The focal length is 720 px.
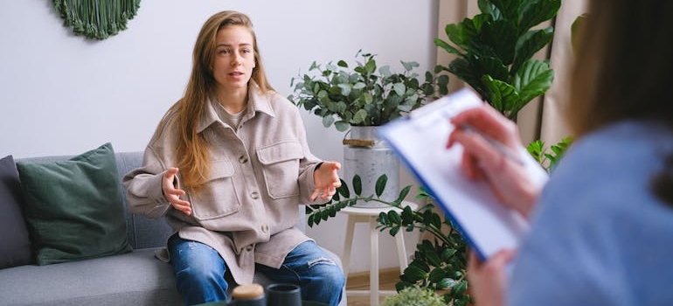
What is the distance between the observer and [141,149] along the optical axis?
2.89 meters

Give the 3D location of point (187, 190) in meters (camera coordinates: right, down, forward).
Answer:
(-0.47, 0.12, 2.27)

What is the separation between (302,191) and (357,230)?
115 centimetres

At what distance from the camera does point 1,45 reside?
2557 mm

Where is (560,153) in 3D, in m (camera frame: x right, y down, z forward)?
(0.72, 0.00, 2.30)

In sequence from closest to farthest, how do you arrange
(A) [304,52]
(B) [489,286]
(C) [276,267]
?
(B) [489,286] → (C) [276,267] → (A) [304,52]

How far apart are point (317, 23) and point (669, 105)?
2782 millimetres

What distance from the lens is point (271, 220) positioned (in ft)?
7.64

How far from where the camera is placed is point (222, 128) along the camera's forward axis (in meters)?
2.32

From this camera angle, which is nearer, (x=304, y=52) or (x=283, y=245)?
(x=283, y=245)

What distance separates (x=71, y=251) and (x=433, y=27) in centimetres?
200

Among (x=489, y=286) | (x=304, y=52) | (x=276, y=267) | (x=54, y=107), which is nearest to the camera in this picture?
(x=489, y=286)

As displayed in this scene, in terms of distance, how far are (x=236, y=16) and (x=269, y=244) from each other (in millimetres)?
762

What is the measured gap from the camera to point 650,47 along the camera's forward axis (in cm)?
48

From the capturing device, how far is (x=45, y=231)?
7.45ft

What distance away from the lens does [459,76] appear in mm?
2830

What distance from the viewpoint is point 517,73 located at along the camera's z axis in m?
2.65

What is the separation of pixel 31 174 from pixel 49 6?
0.70m

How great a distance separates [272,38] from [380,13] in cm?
57

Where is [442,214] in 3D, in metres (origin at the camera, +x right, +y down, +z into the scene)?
(0.51, 0.29, 3.42)

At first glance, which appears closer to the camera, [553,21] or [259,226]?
[259,226]

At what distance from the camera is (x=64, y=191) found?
2.30 meters

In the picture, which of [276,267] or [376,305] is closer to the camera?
[276,267]
